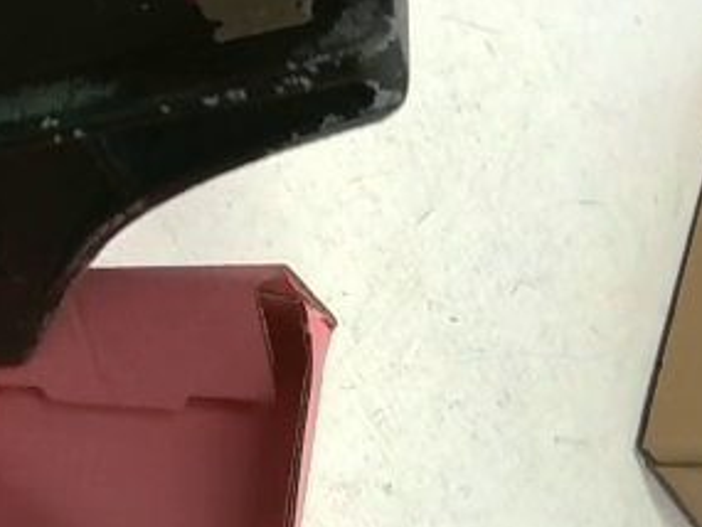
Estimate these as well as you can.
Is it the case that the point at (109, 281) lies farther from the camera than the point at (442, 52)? no
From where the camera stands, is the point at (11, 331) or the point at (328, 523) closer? the point at (11, 331)
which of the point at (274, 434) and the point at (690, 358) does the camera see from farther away the point at (690, 358)
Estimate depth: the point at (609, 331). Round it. approx. 39 cm
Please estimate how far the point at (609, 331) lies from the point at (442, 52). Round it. approx. 13 cm
